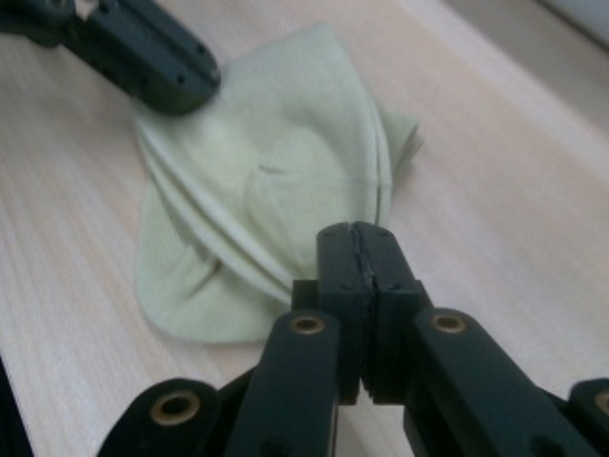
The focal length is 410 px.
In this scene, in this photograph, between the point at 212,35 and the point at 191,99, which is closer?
the point at 191,99

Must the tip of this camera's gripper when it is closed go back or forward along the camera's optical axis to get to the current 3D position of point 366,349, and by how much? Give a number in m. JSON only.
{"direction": "back", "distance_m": 0.034}

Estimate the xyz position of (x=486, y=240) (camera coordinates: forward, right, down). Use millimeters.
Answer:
(134, 60, 4)

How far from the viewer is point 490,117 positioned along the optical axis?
15.3cm

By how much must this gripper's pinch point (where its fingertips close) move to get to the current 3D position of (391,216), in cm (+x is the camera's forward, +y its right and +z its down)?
(2.7, 1.8, -1.3)

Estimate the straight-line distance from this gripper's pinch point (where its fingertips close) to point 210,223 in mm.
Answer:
41

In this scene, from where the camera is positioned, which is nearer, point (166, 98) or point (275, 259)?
point (275, 259)

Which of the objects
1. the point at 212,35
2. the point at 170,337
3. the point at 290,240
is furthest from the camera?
the point at 212,35

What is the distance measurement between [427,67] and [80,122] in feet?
0.45

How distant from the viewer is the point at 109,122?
160mm

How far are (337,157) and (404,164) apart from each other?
4.3 centimetres

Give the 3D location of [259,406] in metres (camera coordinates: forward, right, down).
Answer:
(0.052, -0.006, 0.022)

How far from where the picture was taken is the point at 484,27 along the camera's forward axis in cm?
17.0

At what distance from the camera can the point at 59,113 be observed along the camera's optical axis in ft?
0.53

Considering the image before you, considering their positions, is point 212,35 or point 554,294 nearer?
point 554,294

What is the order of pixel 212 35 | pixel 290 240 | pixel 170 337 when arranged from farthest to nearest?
pixel 212 35, pixel 170 337, pixel 290 240

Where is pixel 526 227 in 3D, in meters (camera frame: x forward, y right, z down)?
(0.135, 0.074, 0.000)

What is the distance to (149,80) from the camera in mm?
130

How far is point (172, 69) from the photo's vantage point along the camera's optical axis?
12.9 centimetres

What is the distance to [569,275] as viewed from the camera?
12.8 cm

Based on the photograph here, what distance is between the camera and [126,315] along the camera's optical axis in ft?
0.43

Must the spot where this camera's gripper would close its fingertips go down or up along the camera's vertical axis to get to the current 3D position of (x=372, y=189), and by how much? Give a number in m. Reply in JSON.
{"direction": "up", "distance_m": 0.018}

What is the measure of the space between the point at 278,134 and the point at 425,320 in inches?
2.90

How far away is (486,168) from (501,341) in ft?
0.20

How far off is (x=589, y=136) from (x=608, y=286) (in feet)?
0.19

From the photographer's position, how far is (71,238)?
14.1 centimetres

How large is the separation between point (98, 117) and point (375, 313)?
0.459 ft
